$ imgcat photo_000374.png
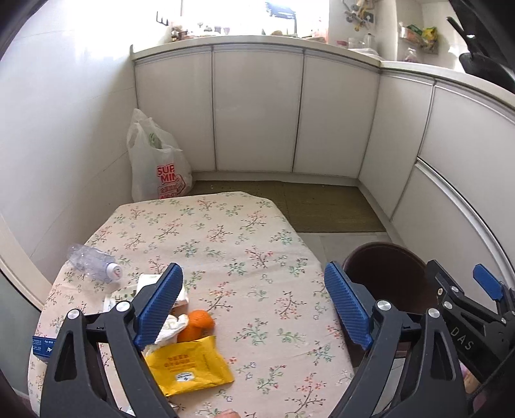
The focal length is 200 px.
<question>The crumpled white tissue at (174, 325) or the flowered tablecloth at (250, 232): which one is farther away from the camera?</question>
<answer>The flowered tablecloth</answer>
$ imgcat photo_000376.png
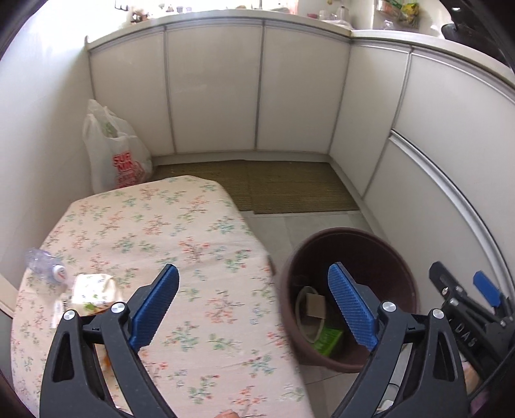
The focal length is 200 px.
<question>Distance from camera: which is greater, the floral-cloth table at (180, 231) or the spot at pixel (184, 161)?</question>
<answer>The spot at pixel (184, 161)</answer>
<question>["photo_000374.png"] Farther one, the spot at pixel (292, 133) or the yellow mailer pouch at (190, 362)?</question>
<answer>The spot at pixel (292, 133)</answer>
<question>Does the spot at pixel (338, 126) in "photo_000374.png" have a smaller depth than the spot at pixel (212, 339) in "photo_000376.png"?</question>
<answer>No</answer>
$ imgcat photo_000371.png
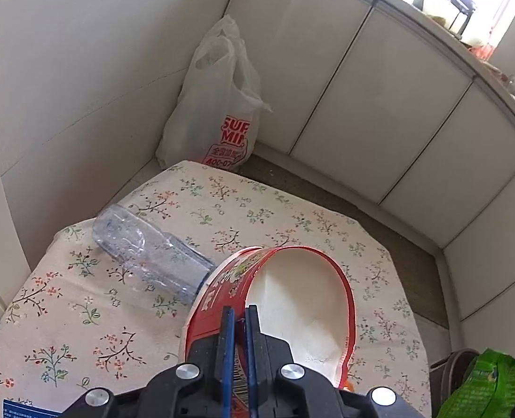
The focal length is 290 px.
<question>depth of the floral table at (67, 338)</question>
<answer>22.9 centimeters</answer>
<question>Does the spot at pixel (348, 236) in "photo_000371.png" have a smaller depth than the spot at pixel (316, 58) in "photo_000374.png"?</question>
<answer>Yes</answer>
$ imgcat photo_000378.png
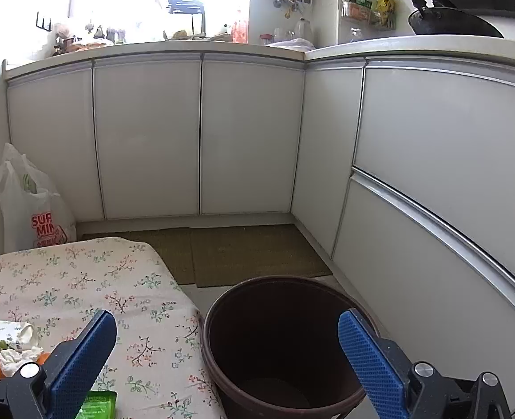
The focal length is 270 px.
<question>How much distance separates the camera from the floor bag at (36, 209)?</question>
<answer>71.9 centimeters</answer>
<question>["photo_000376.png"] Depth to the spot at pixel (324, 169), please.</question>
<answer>103.7 centimeters</answer>
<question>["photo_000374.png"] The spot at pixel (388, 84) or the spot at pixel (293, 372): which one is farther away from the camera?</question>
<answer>The spot at pixel (388, 84)</answer>
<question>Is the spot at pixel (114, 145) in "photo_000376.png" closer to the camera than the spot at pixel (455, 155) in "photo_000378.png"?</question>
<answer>No</answer>
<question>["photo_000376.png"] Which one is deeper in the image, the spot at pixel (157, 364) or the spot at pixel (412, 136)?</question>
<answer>The spot at pixel (412, 136)</answer>
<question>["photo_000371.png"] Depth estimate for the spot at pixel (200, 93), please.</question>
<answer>74.6 centimeters</answer>
